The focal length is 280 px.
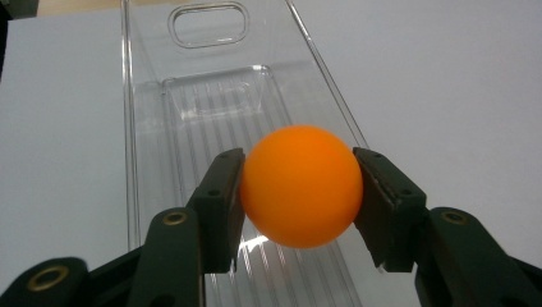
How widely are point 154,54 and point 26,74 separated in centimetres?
10.4

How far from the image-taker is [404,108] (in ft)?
0.763

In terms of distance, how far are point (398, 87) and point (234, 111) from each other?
0.476 ft

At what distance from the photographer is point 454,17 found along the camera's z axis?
0.982ft

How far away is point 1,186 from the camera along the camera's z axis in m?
0.183

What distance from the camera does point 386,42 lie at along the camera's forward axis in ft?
0.892

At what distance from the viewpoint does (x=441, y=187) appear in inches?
7.79

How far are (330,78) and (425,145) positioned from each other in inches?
3.72

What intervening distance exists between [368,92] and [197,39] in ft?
0.534

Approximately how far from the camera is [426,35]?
0.923 feet

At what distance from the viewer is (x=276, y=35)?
26.6 centimetres

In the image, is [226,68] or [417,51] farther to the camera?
[417,51]

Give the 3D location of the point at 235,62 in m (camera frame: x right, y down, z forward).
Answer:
(-0.031, -0.081, 0.246)

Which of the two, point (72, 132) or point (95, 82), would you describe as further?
point (95, 82)

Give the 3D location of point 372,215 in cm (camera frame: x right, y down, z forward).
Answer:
(2.7, 1.6, 7.4)

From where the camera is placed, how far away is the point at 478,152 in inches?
8.44

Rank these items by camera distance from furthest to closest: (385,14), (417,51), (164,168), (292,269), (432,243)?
(385,14), (417,51), (164,168), (292,269), (432,243)

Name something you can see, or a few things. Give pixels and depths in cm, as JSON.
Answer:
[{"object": "held ball", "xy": [301, 186], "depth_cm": 7.0}]
